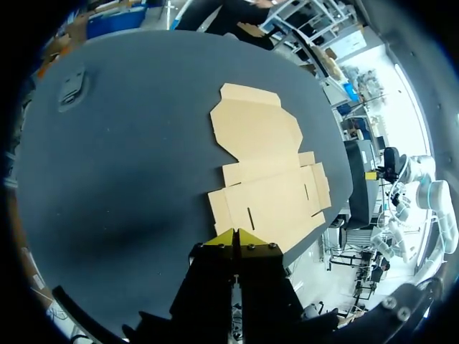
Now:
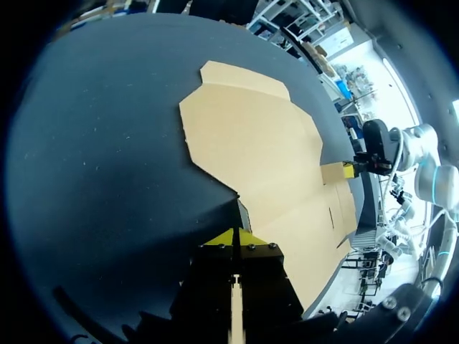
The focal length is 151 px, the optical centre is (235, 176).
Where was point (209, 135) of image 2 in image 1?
[226, 129]
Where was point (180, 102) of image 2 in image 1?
[210, 111]
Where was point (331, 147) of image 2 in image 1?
[312, 141]
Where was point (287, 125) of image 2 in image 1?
[275, 125]
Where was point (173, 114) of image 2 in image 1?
[205, 120]
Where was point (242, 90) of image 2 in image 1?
[246, 103]
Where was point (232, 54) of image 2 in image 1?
[242, 73]
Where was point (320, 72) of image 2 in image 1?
[326, 75]
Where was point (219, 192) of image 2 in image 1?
[229, 158]
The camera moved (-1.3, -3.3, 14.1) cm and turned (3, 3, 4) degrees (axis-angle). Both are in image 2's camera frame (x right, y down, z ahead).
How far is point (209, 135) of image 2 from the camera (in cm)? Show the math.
In image 1: (226, 129)
Lens distortion: small
Corrected for the turn = (226, 129) rotated by (-3, -3, -4) degrees = (215, 138)
Disparity in x = 215 − 209 = 6 px, too small to triangulate
Depth by eye ≈ 14.4 cm
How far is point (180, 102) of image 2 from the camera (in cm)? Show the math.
In image 1: (210, 111)
Lens distortion: too large to triangulate
Depth by eye ≈ 13.6 cm
